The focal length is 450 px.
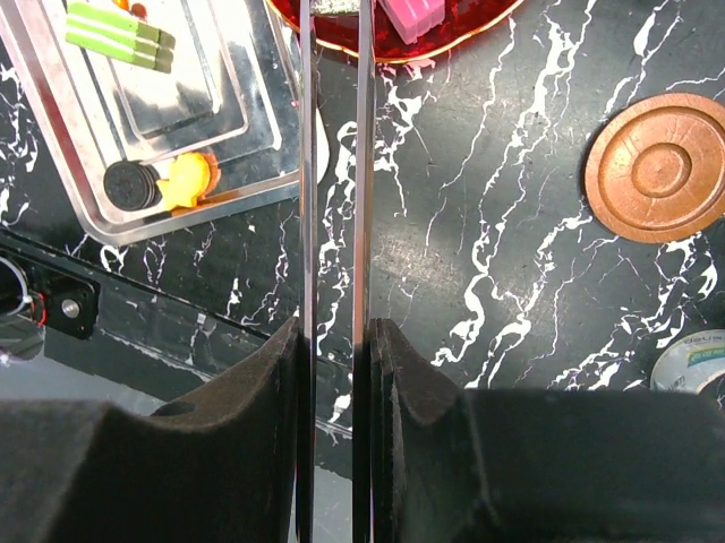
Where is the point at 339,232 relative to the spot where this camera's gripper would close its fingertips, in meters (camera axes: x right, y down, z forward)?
(-0.013, -0.055, 0.247)

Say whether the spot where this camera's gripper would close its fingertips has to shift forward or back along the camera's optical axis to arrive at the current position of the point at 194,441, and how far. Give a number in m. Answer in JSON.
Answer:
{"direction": "back", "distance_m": 0.105}

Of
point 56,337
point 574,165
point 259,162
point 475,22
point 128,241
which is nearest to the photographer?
point 475,22

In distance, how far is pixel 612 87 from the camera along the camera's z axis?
1.078 feet

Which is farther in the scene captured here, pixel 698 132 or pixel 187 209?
pixel 187 209

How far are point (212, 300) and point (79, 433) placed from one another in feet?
1.398

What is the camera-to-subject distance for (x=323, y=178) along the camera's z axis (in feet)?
1.264

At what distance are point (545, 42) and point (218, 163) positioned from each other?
0.932 feet

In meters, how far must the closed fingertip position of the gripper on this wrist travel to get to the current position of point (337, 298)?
0.265

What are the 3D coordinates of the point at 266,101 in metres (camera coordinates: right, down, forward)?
(-0.082, -0.148, 0.376)

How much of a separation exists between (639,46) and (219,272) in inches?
15.39

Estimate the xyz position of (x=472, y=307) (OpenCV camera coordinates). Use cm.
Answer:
(9.7, 2.8, 39.3)

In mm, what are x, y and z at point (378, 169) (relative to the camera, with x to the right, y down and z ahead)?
(13, -90, 374)

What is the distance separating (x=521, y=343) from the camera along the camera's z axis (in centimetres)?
39.4

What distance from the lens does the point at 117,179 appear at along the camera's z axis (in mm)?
404

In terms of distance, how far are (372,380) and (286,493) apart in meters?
0.036

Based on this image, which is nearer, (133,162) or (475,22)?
(475,22)

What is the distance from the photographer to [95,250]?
44.6cm

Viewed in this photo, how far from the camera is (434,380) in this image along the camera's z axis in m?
0.090

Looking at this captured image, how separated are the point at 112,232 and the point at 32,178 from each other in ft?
0.336

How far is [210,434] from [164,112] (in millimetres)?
415

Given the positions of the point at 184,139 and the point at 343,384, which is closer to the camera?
the point at 184,139

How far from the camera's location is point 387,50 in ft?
1.118

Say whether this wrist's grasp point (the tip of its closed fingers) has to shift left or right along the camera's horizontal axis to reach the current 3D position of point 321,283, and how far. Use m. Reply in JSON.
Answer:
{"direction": "left", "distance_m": 0.031}

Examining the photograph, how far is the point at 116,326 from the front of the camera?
1.547 feet

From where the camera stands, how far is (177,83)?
0.385 m

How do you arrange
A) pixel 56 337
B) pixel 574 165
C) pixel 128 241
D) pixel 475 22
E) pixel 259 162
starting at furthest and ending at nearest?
pixel 56 337 → pixel 128 241 → pixel 259 162 → pixel 574 165 → pixel 475 22
